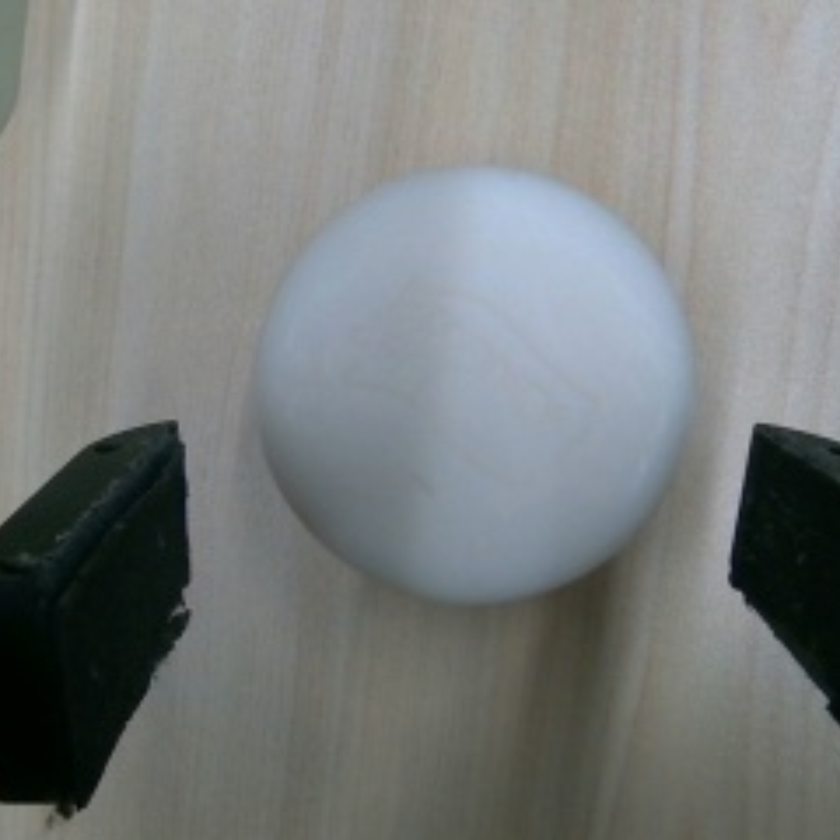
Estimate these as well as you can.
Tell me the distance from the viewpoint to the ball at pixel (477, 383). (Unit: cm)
10.7 centimetres.
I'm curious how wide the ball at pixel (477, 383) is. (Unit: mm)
62 millimetres.
